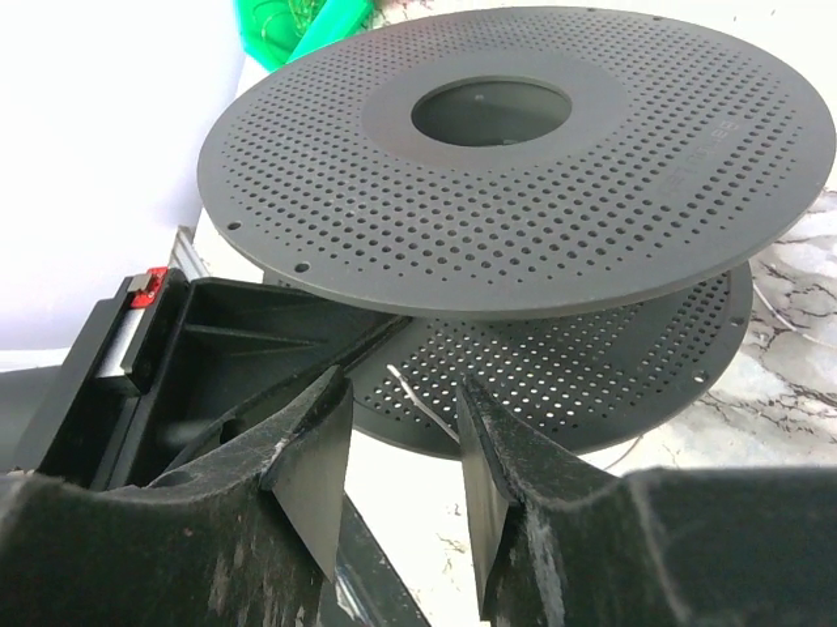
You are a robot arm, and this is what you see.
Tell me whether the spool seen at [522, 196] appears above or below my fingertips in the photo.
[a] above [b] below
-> a
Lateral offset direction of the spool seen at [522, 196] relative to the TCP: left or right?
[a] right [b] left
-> a
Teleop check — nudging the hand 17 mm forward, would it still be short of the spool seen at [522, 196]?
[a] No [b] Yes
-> b
